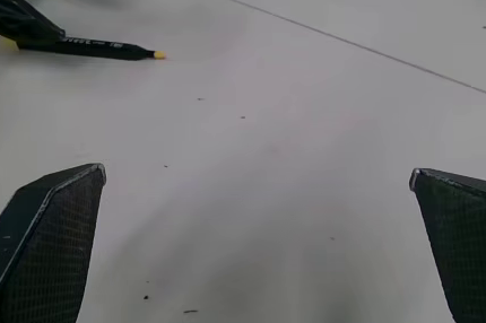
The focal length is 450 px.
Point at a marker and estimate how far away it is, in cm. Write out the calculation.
Location: (70, 45)
Edge pixels: (38, 42), (165, 55)
Span in the image = sqrt((165 - 38)**2 + (55 - 42)**2) = 128 px
True span ~ 8.3 cm
Depth = focal length * true span / span in the image = 450 * 8.3 / 128 = 29.2 cm
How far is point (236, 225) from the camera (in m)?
0.210
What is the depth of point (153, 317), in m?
0.181
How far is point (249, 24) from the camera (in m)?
0.338
